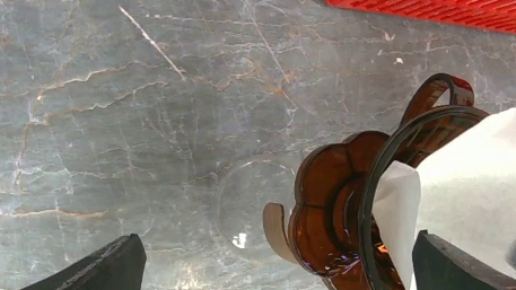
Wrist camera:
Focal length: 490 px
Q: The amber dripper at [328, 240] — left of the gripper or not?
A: no
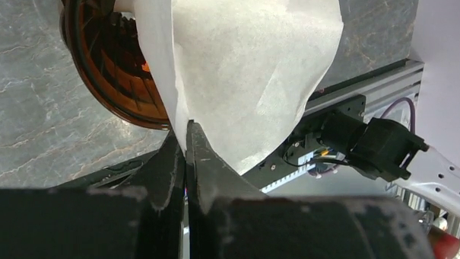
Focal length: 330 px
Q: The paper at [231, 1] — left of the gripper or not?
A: no
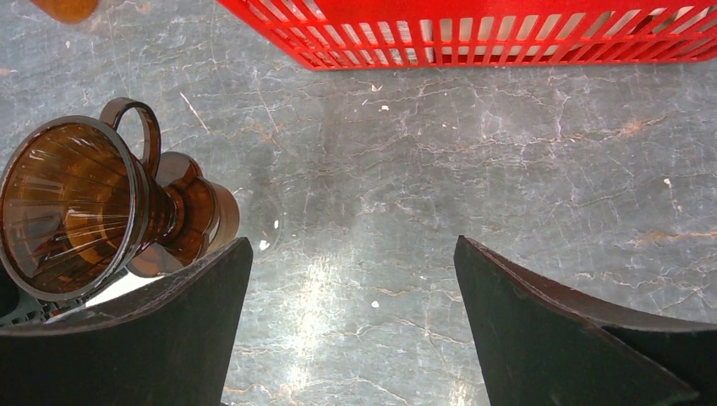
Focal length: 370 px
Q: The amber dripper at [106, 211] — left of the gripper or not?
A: yes
